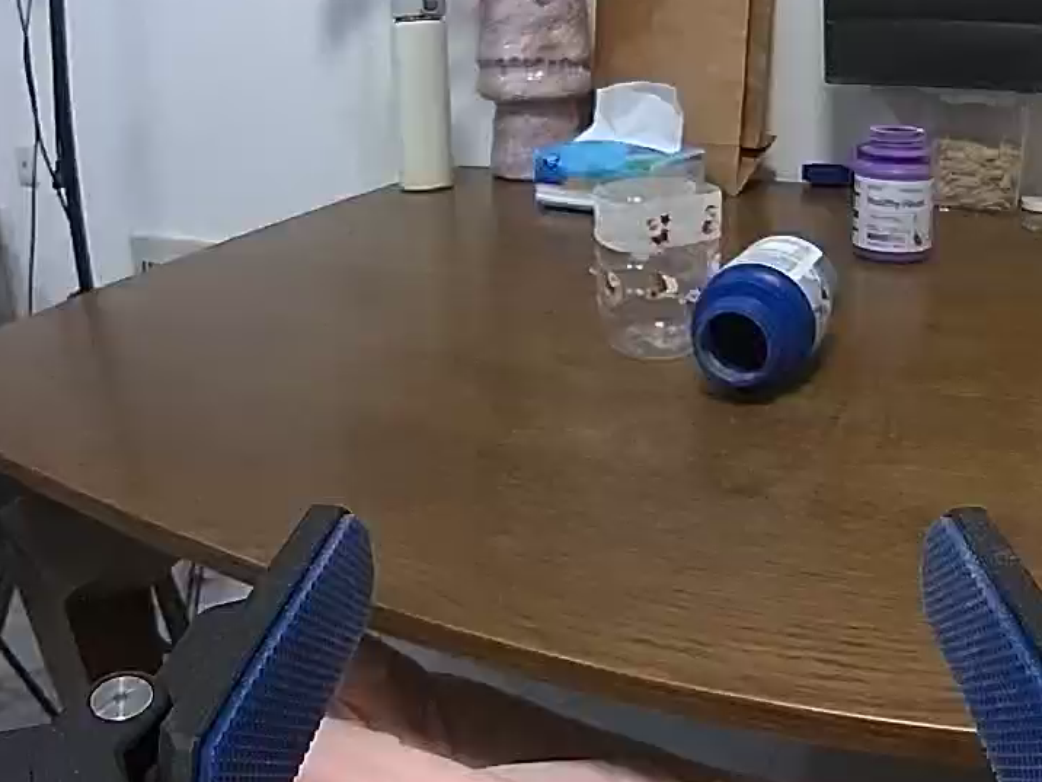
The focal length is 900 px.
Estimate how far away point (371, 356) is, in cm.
49.1
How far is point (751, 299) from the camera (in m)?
0.42
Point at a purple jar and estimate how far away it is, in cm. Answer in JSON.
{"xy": [891, 162], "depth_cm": 64.8}
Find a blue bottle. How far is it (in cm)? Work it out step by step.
Location: (761, 319)
Opposite edges: (700, 293), (825, 334)
Apparent size = √((825 - 700)² + (334 - 293)²) = 132 px
Real size ≈ 6.4 cm
Distance = focal length · real size / apparent size = 900 · 6.4 / 132 = 43.6 cm
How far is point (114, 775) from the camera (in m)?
0.06
